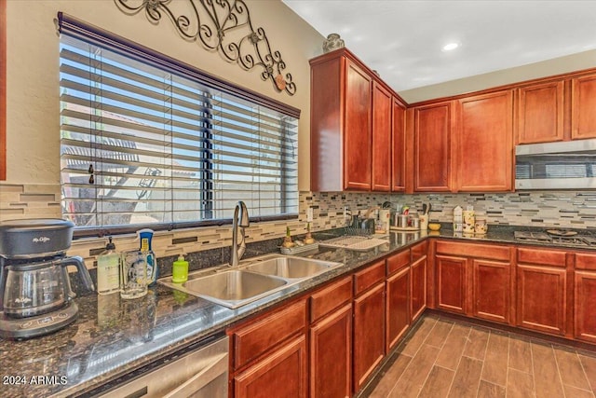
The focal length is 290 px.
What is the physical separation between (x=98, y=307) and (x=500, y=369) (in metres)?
2.60

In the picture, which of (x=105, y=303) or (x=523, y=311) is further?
(x=523, y=311)

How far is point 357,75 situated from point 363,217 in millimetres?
1449

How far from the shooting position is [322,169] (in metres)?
2.36

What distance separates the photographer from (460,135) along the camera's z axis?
10.3 feet

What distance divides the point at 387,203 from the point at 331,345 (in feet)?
7.81

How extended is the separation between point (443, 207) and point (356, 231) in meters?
1.41

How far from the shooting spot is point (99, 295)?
3.78 ft

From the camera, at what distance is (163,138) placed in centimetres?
150

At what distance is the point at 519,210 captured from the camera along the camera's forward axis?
310 cm

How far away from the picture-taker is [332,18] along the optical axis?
2346 millimetres

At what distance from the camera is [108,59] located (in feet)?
4.21

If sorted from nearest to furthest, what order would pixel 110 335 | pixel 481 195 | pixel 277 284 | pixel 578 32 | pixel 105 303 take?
pixel 110 335
pixel 105 303
pixel 277 284
pixel 578 32
pixel 481 195

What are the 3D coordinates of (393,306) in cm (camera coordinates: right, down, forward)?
(73, 82, 221)

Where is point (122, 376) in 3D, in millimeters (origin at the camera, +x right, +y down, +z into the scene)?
(-430, 433, 705)

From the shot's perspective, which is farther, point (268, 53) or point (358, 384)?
point (268, 53)

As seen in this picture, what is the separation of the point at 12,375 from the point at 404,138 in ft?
11.6

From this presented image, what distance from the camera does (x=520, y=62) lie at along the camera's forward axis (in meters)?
3.07

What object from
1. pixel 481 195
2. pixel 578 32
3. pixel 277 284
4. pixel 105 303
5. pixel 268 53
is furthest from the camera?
pixel 481 195

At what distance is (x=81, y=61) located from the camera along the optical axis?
1197 mm

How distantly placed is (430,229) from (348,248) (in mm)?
1674

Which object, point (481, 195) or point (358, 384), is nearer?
point (358, 384)

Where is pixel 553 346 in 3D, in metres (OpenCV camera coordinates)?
(2.18, 1.26, 2.46)
